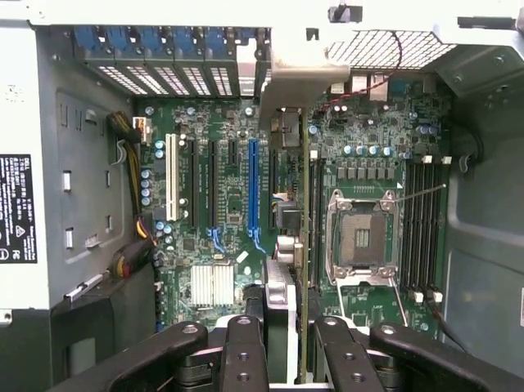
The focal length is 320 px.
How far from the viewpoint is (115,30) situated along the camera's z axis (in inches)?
7.88

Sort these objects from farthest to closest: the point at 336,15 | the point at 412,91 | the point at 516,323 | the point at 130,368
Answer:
the point at 412,91, the point at 516,323, the point at 336,15, the point at 130,368

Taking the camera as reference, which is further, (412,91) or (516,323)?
(412,91)

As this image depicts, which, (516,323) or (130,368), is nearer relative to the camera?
(130,368)

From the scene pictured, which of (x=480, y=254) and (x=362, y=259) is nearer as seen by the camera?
(x=480, y=254)

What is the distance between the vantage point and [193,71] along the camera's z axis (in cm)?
24.1

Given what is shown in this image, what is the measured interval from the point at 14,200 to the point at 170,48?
0.14 metres

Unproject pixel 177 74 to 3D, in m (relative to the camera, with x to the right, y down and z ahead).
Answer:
(-0.064, -0.097, 0.246)

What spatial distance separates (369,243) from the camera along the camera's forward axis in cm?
34.1

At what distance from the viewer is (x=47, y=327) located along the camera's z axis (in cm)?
19.1

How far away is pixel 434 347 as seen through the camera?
9.0 cm

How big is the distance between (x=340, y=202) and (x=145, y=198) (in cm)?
19.8

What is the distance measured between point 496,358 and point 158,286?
320 millimetres

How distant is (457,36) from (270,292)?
0.636 feet

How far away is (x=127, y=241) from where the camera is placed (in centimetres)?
31.3

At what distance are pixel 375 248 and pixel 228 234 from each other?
157mm

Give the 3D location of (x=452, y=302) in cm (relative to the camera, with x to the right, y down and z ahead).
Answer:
(20.1, 10.8, 33.6)

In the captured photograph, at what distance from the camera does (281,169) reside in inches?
13.14

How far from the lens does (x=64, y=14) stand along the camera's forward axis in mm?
174

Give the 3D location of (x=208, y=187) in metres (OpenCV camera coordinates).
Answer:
(-0.054, -0.013, 0.331)

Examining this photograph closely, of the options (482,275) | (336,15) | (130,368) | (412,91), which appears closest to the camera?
(130,368)

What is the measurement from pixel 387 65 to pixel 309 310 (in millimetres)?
246

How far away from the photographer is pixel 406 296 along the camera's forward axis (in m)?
0.34
